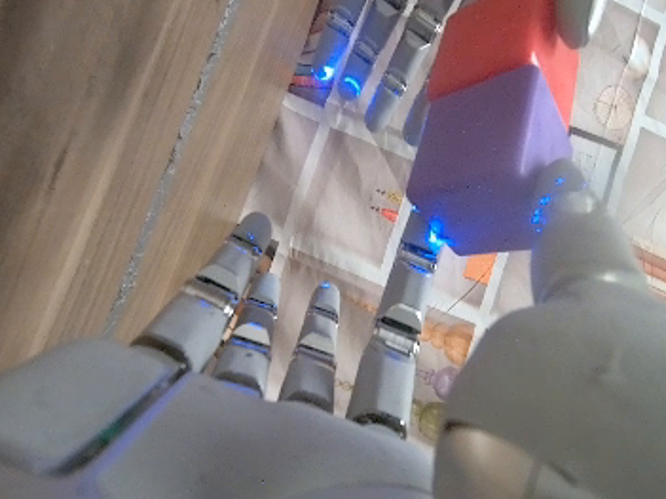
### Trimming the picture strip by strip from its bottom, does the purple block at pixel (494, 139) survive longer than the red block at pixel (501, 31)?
no

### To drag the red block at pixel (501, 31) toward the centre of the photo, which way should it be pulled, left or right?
left

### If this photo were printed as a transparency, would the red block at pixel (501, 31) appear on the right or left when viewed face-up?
right

